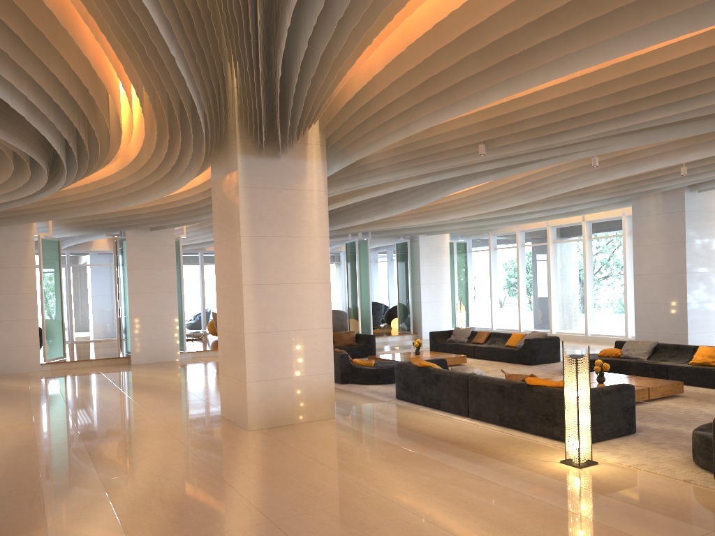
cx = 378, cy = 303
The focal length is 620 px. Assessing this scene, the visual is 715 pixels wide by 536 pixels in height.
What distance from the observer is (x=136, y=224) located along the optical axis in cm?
1575

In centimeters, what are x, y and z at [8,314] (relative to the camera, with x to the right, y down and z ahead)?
(-903, 26, 1508)

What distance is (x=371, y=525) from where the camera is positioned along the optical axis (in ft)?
15.2

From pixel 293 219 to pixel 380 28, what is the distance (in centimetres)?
349

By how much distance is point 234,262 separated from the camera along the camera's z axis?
815 cm

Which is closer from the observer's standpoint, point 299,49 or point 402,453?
point 299,49

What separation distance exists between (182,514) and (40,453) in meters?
3.18

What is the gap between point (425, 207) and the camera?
52.9 ft

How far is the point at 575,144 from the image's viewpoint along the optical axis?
821 cm

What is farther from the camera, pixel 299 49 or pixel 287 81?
pixel 287 81

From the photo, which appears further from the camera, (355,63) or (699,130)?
(699,130)

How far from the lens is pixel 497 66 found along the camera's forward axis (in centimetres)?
557

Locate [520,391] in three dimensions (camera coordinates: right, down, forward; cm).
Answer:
(167, 104, 729)

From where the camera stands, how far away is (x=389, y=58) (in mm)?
5876

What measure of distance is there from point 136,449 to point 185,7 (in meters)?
4.92

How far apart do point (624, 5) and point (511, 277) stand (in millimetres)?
16586

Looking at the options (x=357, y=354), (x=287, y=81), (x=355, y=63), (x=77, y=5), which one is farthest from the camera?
(x=357, y=354)

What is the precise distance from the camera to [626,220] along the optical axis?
1661 centimetres

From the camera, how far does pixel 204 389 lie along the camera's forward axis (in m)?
11.5

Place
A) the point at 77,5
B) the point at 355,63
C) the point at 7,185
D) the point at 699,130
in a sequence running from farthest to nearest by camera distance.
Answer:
the point at 7,185 > the point at 699,130 > the point at 355,63 > the point at 77,5

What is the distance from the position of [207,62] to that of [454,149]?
3921 millimetres

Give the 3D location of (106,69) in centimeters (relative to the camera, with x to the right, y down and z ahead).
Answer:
(-281, -242, 639)

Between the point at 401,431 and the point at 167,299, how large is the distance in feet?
36.0
